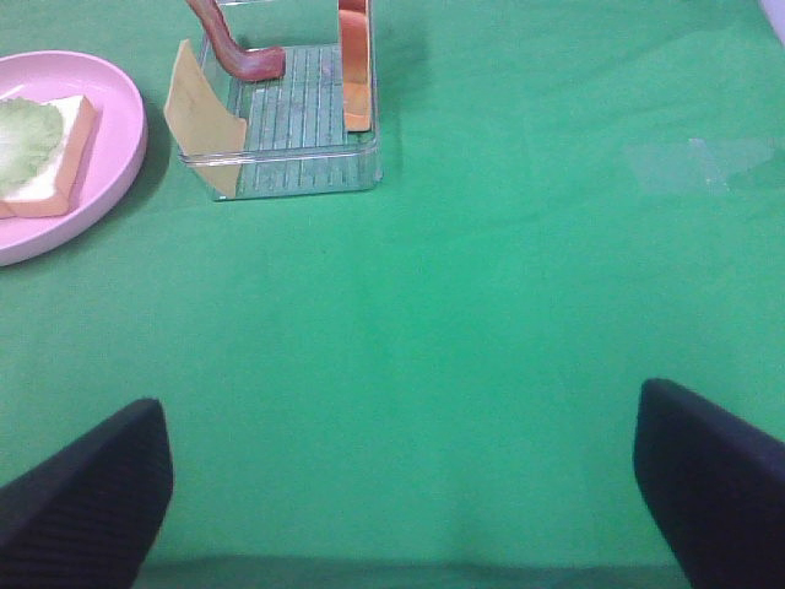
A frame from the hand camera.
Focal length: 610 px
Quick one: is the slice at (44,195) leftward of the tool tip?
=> Yes.
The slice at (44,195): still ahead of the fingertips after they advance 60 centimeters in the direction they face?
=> No.
